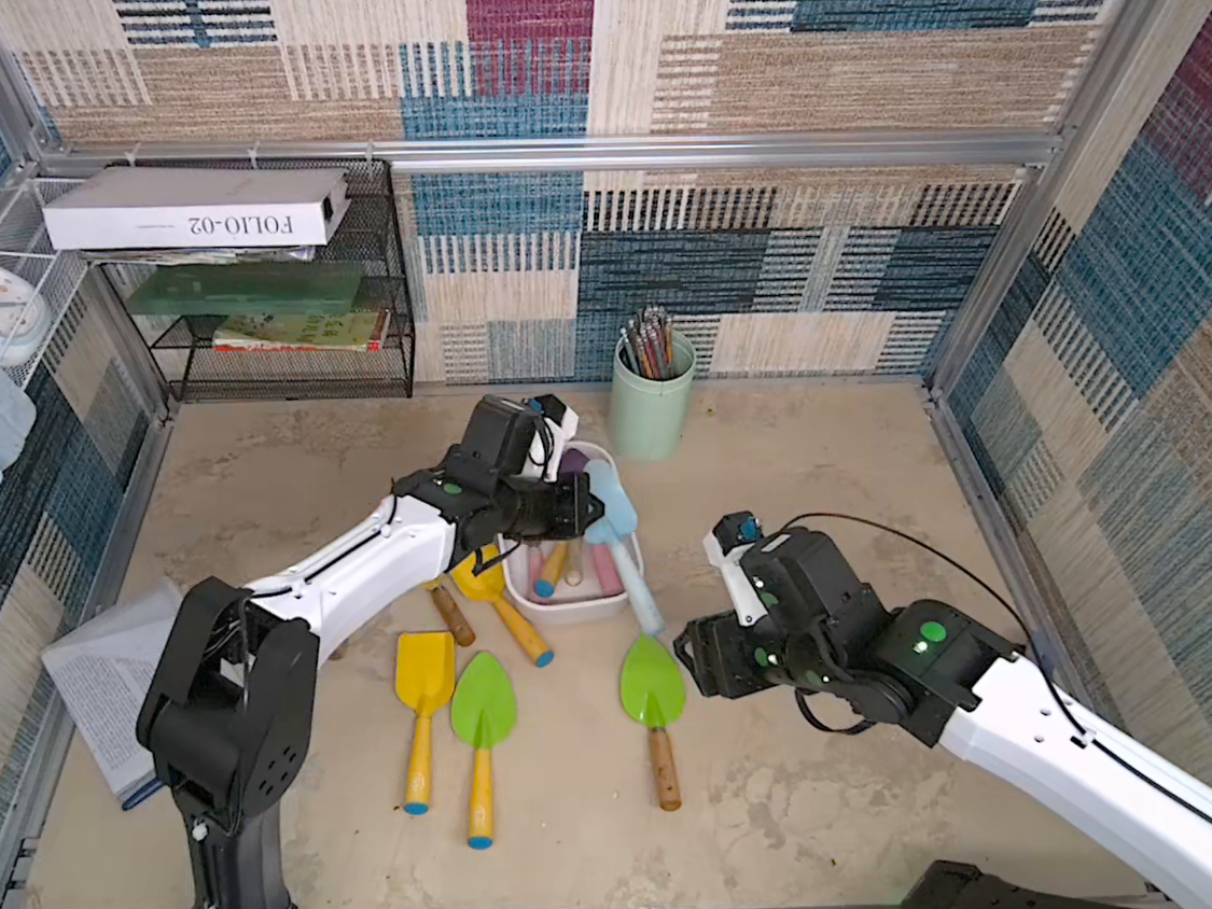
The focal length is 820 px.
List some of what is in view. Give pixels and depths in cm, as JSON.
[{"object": "mint green pencil cup", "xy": [646, 414], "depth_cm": 109.0}, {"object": "yellow scoop yellow handle", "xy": [425, 662], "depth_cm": 93.5}, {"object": "green trowel wooden handle", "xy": [651, 688], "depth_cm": 93.2}, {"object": "green trowel yellow handle", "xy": [484, 707], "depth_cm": 91.8}, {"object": "coloured pencils bundle", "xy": [648, 336], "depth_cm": 104.7}]
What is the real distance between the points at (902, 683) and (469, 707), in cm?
51.4
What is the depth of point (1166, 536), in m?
0.846
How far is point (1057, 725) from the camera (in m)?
0.486
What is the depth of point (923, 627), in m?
0.536
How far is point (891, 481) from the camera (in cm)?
112.4
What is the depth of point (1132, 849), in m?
0.454
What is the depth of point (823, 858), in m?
0.818
